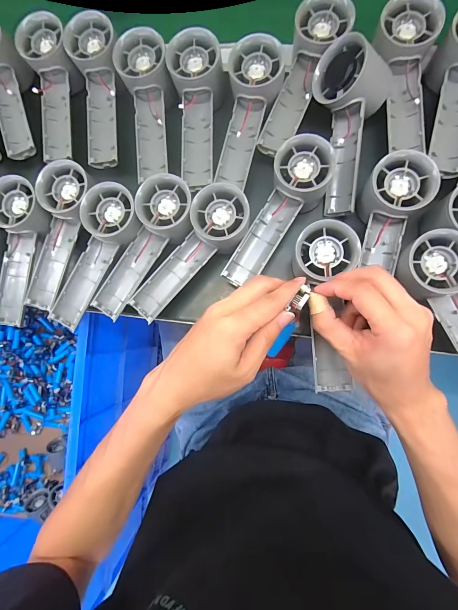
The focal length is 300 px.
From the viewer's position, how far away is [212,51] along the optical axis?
31.4cm

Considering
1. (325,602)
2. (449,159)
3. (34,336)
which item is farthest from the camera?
(34,336)

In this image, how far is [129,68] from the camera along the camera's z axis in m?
0.33

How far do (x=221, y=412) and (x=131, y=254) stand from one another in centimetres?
29.4

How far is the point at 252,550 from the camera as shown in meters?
0.26

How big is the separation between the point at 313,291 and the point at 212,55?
27.1 centimetres

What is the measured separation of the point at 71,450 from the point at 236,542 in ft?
0.96

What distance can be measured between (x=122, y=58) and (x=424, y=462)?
0.49 meters

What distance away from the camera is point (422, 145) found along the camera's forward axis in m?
0.30

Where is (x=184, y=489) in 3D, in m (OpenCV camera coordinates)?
(-0.050, 0.208, 0.340)

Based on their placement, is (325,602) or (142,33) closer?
(325,602)

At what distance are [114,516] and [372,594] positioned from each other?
0.23 metres

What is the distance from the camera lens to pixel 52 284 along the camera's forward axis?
0.35 meters

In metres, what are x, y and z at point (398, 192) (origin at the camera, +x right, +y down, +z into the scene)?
(0.159, -0.106, 0.283)

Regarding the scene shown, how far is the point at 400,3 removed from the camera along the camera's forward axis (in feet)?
0.93

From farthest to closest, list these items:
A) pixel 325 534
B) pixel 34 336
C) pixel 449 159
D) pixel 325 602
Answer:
pixel 34 336, pixel 449 159, pixel 325 534, pixel 325 602

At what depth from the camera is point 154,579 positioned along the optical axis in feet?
0.82

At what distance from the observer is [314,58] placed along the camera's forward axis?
310 mm

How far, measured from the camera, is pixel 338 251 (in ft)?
0.93

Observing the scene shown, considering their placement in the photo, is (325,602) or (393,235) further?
(393,235)

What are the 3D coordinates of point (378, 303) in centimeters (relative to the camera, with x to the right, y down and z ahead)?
(11.0, -0.1, 22.2)

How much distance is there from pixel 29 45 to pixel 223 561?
21.94 inches

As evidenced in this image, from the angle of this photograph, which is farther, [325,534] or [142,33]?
[142,33]
